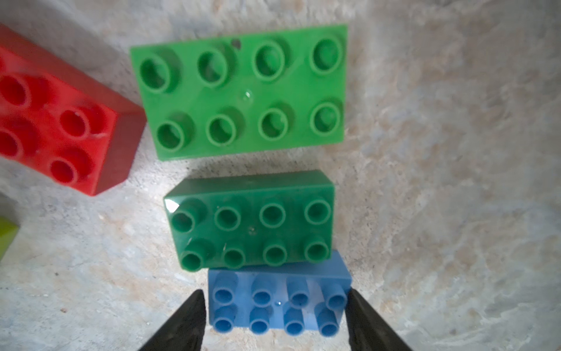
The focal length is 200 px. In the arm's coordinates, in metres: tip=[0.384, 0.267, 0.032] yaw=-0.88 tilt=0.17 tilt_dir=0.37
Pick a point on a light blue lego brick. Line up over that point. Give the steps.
Light blue lego brick: pixel (293, 296)
Going straight down, the gripper lands at: (274, 297)
Error right in the image: about 0.008 m
Error up in the image: about 0.011 m
Image right, in the arm's axes = (cos(yaw), sin(yaw)) = (cos(-0.88), sin(-0.88)) = (0.637, -0.771)
Image up, in the arm's axes = (-sin(yaw), cos(yaw)) = (0.771, 0.637)
Move = error right * image right + error up * image up = 0.008 * (0.637, -0.771) + 0.011 * (0.771, 0.637) = (0.014, 0.001) m
New position = tip + move = (0.384, 0.267) + (0.014, 0.001) = (0.398, 0.268) m
Length of the move = sqrt(0.014^2 + 0.001^2) = 0.014 m
Lined up before moving (within 0.02 m)? 0.014 < 0.02, so yes
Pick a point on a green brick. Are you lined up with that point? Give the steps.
Green brick: pixel (250, 220)
Going straight down, the gripper lands at: (274, 297)
Error right in the image: about -0.010 m
Error up in the image: about 0.042 m
Image right, in the arm's axes = (cos(yaw), sin(yaw)) = (cos(-0.88), sin(-0.88)) = (0.637, -0.771)
Image up, in the arm's axes = (-sin(yaw), cos(yaw)) = (0.771, 0.637)
Move = error right * image right + error up * image up = -0.010 * (0.637, -0.771) + 0.042 * (0.771, 0.637) = (0.026, 0.034) m
New position = tip + move = (0.384, 0.267) + (0.026, 0.034) = (0.410, 0.301) m
Length of the move = sqrt(0.026^2 + 0.034^2) = 0.043 m
Lined up (within 0.02 m)? 0.043 >= 0.02, so no
